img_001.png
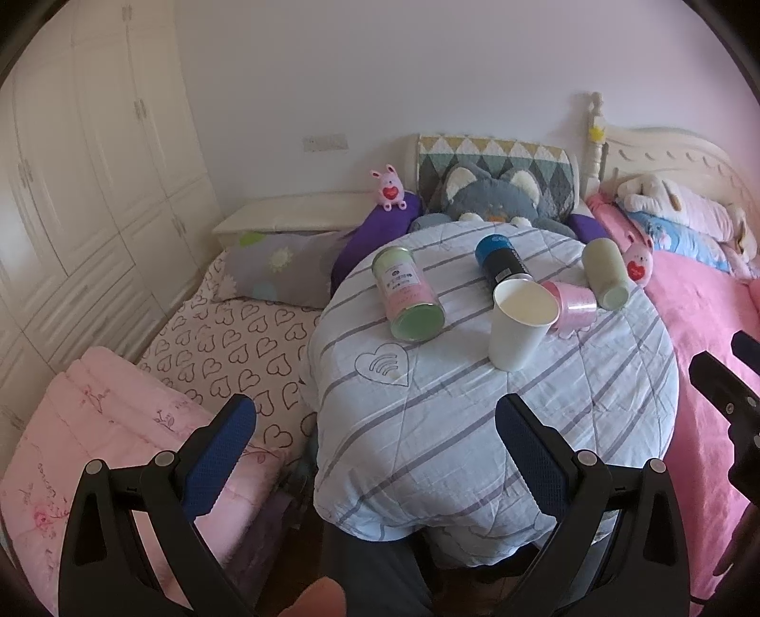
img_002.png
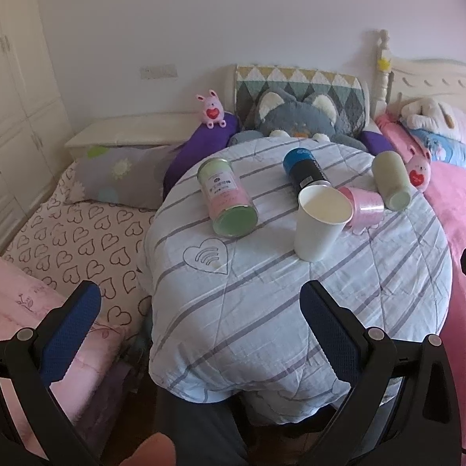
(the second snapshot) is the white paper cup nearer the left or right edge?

Right

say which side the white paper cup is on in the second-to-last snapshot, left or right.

Right

